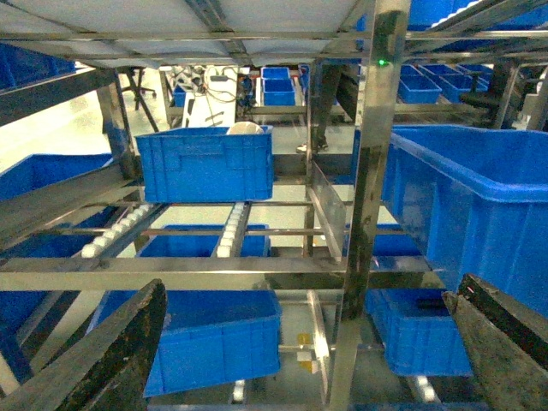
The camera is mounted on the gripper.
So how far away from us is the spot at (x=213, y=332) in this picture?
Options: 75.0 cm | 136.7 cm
75.0 cm

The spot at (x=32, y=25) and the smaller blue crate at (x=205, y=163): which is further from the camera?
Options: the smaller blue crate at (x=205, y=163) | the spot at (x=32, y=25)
the smaller blue crate at (x=205, y=163)

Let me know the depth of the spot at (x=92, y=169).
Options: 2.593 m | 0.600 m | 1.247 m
1.247 m

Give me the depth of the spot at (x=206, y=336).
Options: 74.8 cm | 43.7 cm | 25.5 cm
74.8 cm

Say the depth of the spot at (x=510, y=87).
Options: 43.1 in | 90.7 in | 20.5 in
43.1 in

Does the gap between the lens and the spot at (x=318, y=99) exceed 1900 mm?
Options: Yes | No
No

